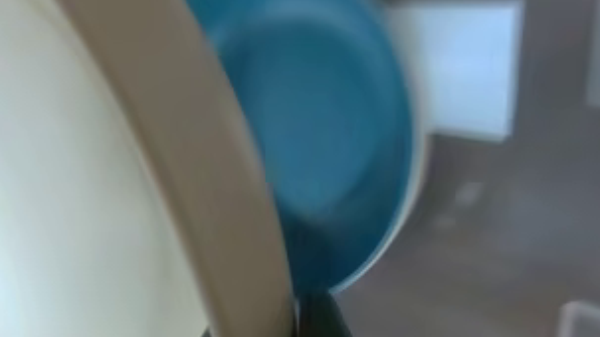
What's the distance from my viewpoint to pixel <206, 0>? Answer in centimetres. That's 40 cm.
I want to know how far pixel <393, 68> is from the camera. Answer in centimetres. Roughly 36 cm.
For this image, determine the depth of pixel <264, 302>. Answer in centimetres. It's roughly 8 cm from the lens.
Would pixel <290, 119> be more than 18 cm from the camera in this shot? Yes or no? Yes
